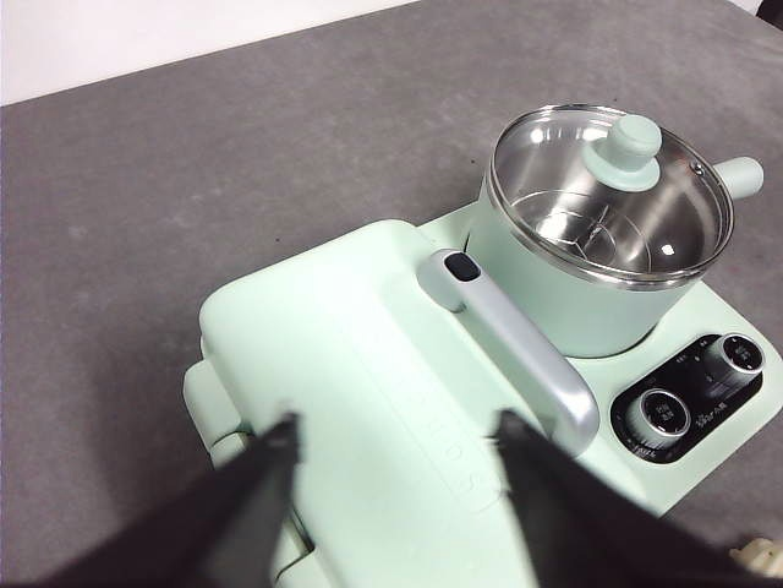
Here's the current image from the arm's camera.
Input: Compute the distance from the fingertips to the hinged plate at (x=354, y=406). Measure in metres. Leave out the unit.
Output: 0.193
